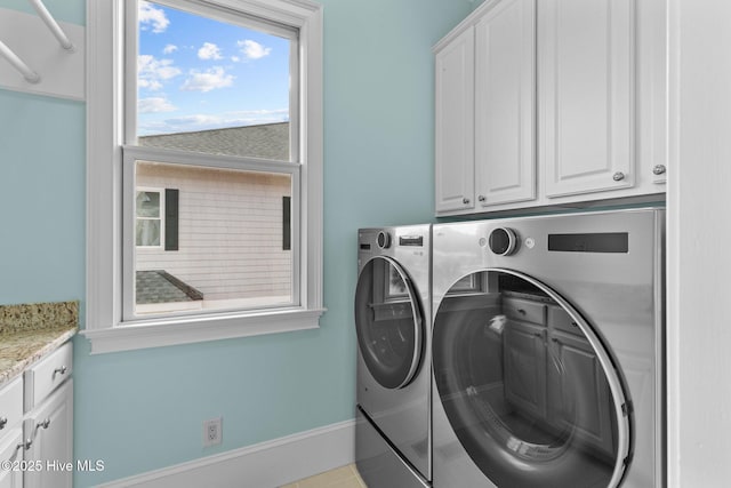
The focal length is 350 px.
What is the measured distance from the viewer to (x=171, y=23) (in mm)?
1681

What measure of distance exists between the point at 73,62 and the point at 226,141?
0.63 meters

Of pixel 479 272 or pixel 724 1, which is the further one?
pixel 479 272

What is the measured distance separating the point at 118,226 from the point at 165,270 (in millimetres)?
272

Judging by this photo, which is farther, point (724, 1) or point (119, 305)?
point (119, 305)

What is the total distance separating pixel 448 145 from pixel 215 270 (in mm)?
1430

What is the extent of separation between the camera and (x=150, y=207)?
162 centimetres

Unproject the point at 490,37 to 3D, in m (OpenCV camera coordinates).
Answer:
(0.59, -0.98, 1.67)

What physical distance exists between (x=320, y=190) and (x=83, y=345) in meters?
1.23

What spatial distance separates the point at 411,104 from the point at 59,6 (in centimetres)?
166

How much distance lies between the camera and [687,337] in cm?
32

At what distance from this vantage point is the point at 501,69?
1.60 metres

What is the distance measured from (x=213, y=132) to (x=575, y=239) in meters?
1.67

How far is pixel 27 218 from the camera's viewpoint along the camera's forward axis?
136 centimetres

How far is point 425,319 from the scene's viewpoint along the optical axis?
4.35 feet

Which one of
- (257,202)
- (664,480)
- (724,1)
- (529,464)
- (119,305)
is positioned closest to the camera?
(724,1)

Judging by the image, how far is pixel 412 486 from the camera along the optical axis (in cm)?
139

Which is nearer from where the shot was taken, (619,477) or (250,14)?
(619,477)

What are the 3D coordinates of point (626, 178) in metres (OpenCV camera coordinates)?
(0.86, -0.21, 1.16)

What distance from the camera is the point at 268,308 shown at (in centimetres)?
184

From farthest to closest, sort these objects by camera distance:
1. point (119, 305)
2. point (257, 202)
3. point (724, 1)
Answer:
point (257, 202), point (119, 305), point (724, 1)

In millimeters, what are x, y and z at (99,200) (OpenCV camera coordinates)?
(-1094, -179, 1445)

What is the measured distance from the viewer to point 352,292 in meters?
1.97
